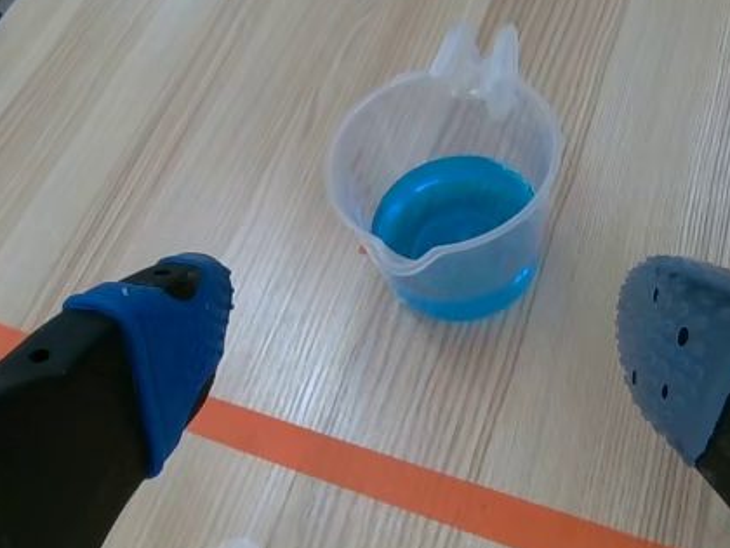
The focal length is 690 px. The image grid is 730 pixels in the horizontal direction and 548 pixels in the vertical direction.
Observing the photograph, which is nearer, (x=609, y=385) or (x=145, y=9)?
(x=609, y=385)

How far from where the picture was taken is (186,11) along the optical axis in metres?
0.510

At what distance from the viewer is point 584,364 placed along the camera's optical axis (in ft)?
0.999

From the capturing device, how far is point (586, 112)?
0.376 meters

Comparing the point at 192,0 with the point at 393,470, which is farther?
the point at 192,0

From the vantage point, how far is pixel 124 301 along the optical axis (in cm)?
9.9

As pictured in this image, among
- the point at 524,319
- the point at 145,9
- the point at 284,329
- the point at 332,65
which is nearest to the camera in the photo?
the point at 524,319

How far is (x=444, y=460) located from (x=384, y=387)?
4.5 cm

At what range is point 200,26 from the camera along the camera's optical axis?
0.496m

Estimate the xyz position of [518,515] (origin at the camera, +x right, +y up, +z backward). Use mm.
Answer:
(63, -99, -278)

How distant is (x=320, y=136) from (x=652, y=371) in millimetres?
325

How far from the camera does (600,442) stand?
0.937 feet

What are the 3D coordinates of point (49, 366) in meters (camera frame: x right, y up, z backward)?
(-0.040, -0.012, -0.086)

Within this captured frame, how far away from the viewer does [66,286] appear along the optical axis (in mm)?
400

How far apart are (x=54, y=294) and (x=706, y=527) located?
35.3cm

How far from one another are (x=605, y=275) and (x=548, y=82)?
13.0 centimetres

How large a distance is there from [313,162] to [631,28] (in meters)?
0.200

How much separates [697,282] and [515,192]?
21.9cm

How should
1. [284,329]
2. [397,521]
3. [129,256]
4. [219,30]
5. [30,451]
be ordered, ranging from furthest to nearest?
[219,30], [129,256], [284,329], [397,521], [30,451]

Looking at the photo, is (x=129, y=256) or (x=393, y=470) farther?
(x=129, y=256)

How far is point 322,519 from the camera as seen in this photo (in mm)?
296

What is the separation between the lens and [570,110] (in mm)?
378

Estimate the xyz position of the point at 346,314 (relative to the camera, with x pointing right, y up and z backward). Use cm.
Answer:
(-0.9, -2.0, -34.6)
